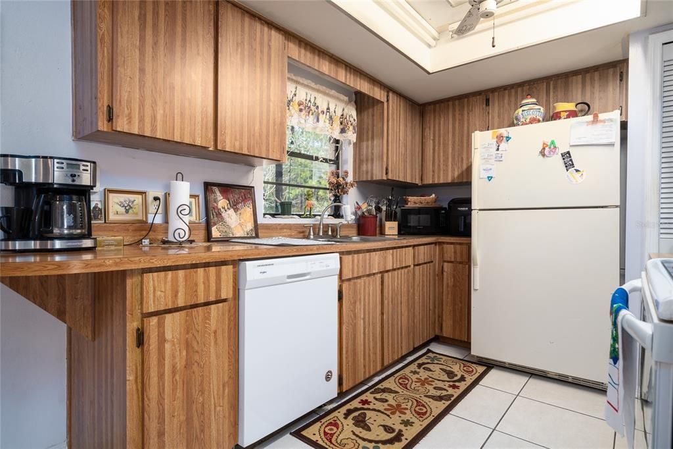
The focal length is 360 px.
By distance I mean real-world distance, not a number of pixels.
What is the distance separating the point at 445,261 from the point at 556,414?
1358 millimetres

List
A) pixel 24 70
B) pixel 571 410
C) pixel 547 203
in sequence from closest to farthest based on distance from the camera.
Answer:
pixel 24 70
pixel 571 410
pixel 547 203

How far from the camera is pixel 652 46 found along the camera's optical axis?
2.21m

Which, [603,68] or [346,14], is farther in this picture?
[603,68]

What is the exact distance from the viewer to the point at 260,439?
1.66 meters

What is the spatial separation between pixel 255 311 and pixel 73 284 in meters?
0.73

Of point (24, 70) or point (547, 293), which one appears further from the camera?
point (547, 293)

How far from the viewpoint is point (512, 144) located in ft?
8.46

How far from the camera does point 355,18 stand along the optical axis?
2.14m

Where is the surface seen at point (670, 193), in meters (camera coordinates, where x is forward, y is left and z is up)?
(2.14, -2.01, 0.18)

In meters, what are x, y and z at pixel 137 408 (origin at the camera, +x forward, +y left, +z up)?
(1.29, 0.72, -0.66)

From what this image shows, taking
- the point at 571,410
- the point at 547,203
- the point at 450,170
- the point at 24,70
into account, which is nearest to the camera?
the point at 24,70

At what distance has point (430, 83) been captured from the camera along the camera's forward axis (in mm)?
3145

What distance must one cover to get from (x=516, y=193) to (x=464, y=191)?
1.10m

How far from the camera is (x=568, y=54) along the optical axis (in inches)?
101

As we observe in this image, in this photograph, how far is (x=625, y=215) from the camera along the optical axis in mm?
2559

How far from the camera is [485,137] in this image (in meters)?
2.71

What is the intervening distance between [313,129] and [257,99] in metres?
0.82

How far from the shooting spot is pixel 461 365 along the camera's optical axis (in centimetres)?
269

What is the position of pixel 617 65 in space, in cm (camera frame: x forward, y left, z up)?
(266, -210, 118)

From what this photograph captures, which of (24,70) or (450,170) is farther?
(450,170)

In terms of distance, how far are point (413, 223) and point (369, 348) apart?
56.5 inches

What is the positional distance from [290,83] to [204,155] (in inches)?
36.5
